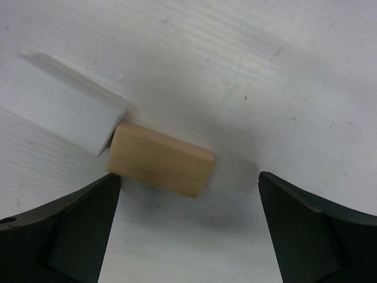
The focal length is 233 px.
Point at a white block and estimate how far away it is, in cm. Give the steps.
Position in the image: (65, 112)
Opposite edges: (46, 129), (72, 78)
Size in pixels = sqrt((72 - 46)**2 + (129 - 78)**2) = 57 px
Physical size ~ 3.1 cm
Depth = focal length * physical size / size in pixels = 233 * 3.1 / 57 = 12.7 cm
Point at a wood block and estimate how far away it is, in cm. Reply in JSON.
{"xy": [159, 159], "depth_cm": 13.1}
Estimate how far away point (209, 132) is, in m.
0.143
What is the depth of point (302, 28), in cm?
12.6
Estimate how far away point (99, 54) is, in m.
0.126
